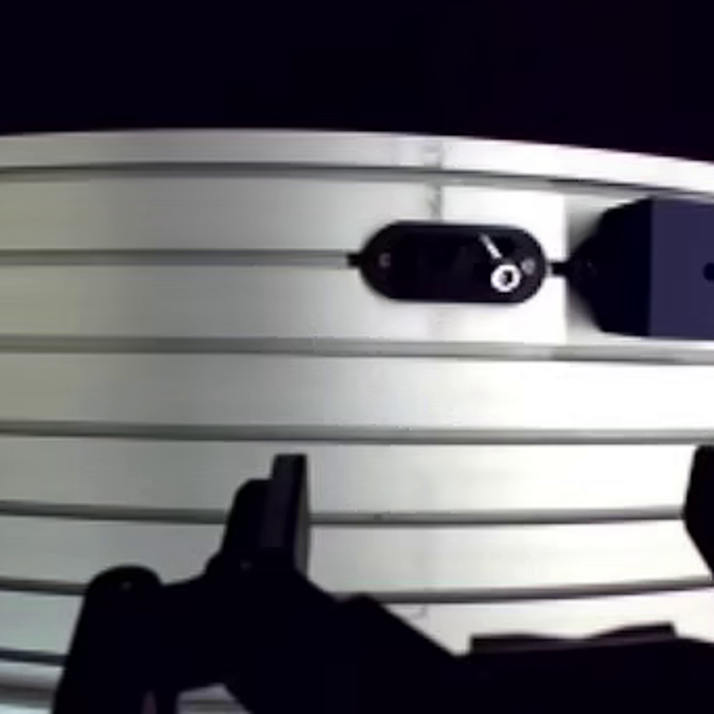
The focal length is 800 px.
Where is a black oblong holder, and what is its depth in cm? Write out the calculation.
Position in the image: (431, 264)
Edges: (347, 259), (549, 265)
Size in the image = √((549 − 347)² + (265 − 259)²) = 202 px
True size ≈ 11.7 cm
Depth = focal length × true size ÷ size in the image = 800 × 11.7 ÷ 202 = 46.3 cm
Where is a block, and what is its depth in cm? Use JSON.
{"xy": [673, 272], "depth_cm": 39.7}
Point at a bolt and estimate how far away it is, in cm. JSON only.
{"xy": [508, 282], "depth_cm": 44.9}
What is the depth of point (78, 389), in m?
0.449
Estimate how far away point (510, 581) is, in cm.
47.9
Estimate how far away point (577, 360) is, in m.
0.471
